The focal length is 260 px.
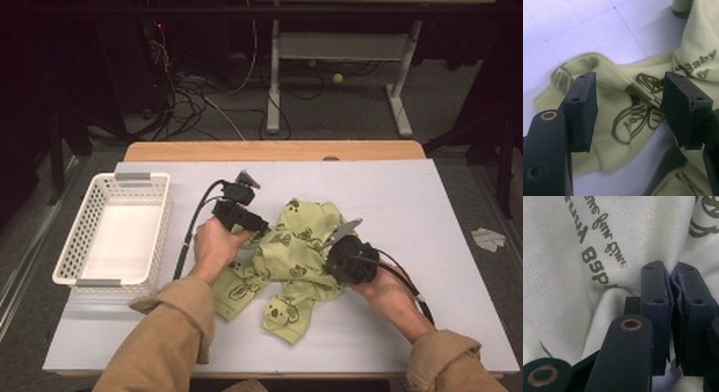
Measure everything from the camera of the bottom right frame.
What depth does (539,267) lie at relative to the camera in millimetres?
93

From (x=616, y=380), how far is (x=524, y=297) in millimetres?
54

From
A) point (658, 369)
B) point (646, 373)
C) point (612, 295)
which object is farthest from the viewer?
point (612, 295)

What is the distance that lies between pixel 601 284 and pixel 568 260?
0.016m

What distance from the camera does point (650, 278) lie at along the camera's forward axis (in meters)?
0.091

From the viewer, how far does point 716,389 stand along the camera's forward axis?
0.235 feet

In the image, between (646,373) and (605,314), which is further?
(605,314)

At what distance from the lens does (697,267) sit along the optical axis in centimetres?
11.5

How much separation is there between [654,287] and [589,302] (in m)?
0.032

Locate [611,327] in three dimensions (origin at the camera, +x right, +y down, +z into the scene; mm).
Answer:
(-2, 9, 71)

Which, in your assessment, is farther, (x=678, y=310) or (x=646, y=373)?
(x=678, y=310)

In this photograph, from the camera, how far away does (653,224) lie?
0.324 ft

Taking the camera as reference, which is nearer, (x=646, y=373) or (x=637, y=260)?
(x=646, y=373)

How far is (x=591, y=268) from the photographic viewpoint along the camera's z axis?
10.2 centimetres

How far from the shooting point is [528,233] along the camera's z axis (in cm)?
9.0

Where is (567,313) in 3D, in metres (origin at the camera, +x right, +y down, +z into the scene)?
(-0.020, 0.007, 0.100)

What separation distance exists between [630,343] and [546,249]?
48 millimetres

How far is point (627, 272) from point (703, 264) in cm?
3.6

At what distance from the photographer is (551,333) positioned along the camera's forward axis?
0.100 m

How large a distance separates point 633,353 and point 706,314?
0.090 ft

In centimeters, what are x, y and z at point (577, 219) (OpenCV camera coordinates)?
(-1.6, -2.8, 9.7)

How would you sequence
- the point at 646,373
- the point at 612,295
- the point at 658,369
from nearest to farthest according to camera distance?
the point at 646,373 → the point at 658,369 → the point at 612,295

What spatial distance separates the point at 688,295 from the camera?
81 mm
